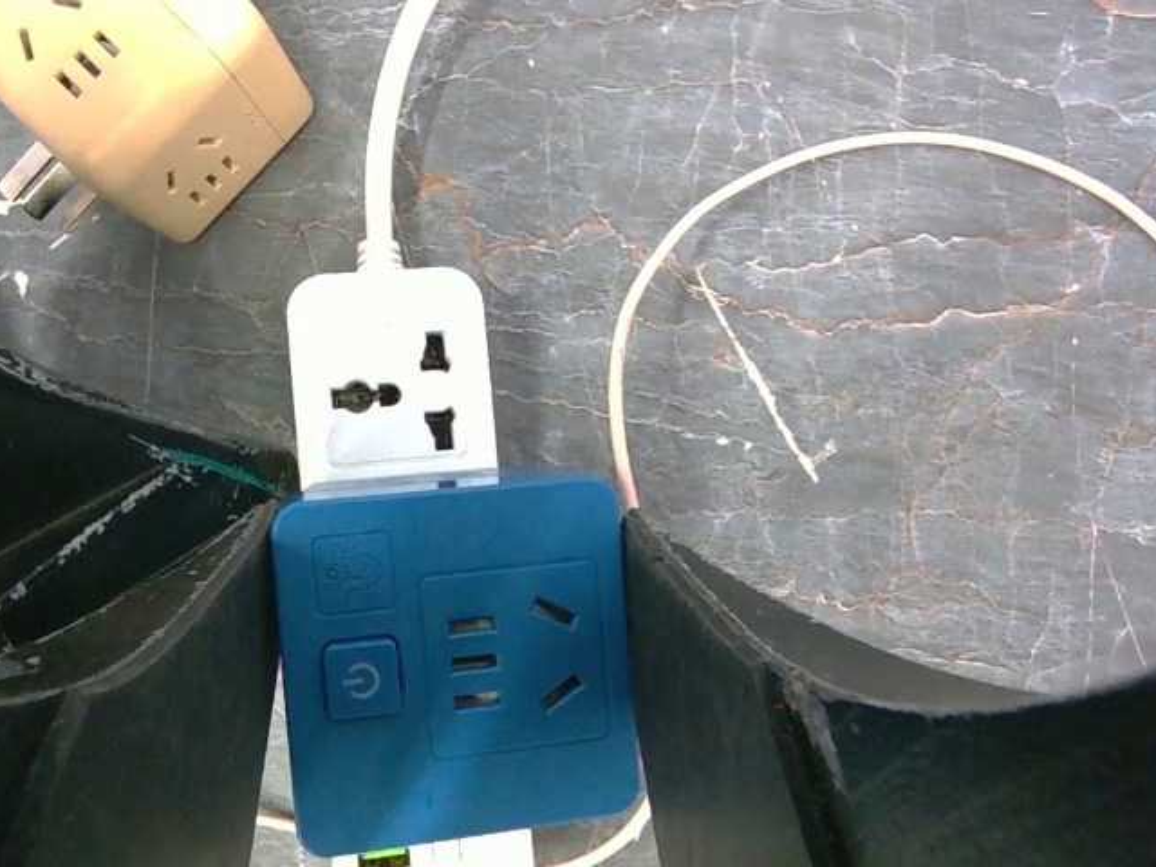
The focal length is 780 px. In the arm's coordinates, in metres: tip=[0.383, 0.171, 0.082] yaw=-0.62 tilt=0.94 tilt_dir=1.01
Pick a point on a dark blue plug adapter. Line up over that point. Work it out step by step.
Dark blue plug adapter: pixel (448, 573)
Spot straight below the gripper: (455, 523)
Offset right in the image ≈ 0.000 m
Offset up in the image ≈ -0.007 m
Image right, in the arm's axes = (cos(yaw), sin(yaw)) = (cos(-0.62), sin(-0.62)) = (0.814, -0.581)
Image up, in the arm's axes = (-sin(yaw), cos(yaw)) = (0.581, 0.814)
Move = offset right * image right + offset up * image up = 0.000 * (0.814, -0.581) + (-0.007) * (0.581, 0.814) = (-0.004, -0.006) m
New position = tip + move = (0.383, 0.171) + (-0.004, -0.006) = (0.379, 0.165) m
Length of the move = sqrt((-0.004)^2 + (-0.006)^2) = 0.007 m
Lined up before the move (within 0.02 m)? 0.007 < 0.02, so yes
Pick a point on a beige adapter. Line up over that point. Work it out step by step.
Beige adapter: pixel (150, 85)
Spot straight below the gripper: (455, 523)
Offset right in the image ≈ -0.071 m
Offset up in the image ≈ 0.097 m
Image right, in the arm's axes = (cos(yaw), sin(yaw)) = (cos(-0.62), sin(-0.62)) = (0.814, -0.581)
Image up, in the arm's axes = (-sin(yaw), cos(yaw)) = (0.581, 0.814)
Move = offset right * image right + offset up * image up = -0.071 * (0.814, -0.581) + 0.097 * (0.581, 0.814) = (-0.001, 0.120) m
New position = tip + move = (0.383, 0.171) + (-0.001, 0.120) = (0.382, 0.291) m
Length of the move = sqrt((-0.001)^2 + 0.120^2) = 0.120 m
Lined up before the move (within 0.02 m)? 0.120 >= 0.02, so no
